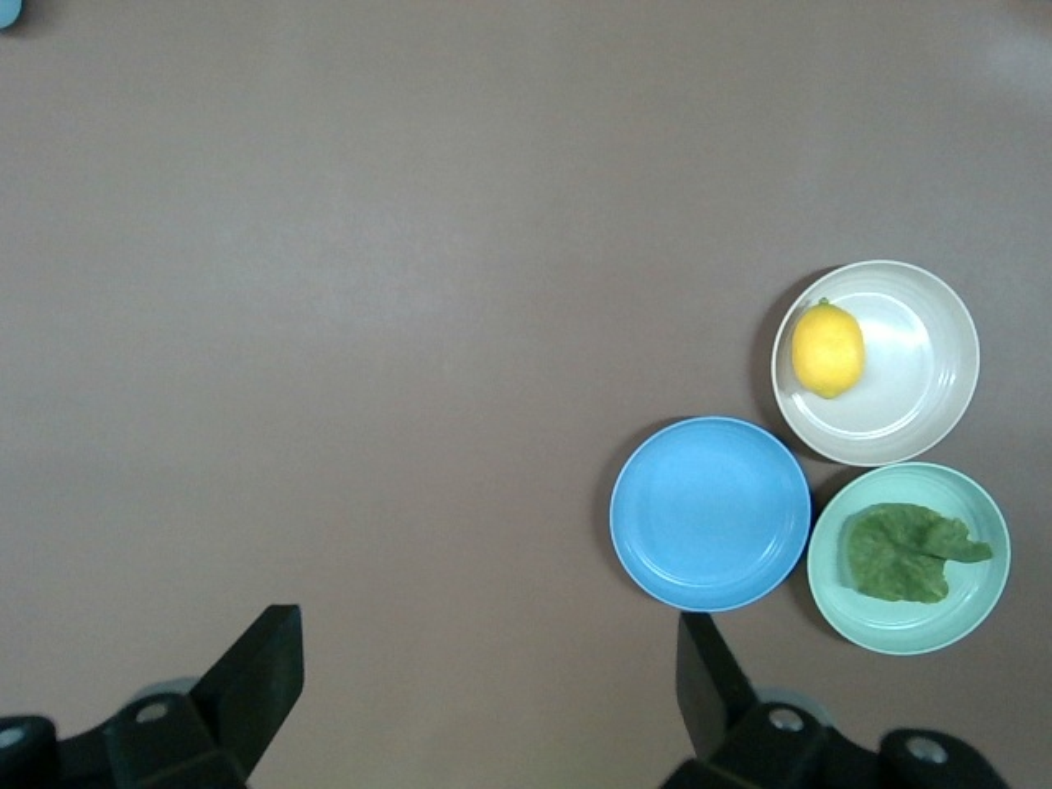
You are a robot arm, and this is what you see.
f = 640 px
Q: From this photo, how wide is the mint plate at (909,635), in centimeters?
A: Roughly 20.1 cm
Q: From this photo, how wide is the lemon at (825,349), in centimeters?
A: Roughly 7.3 cm
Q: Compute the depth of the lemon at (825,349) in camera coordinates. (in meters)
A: Roughly 0.579 m
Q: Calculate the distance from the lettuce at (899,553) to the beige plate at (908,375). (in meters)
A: Roughly 0.177 m
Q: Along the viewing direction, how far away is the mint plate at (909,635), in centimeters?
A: Roughly 64.4 cm
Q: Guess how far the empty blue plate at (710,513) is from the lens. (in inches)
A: Roughly 25.4 in
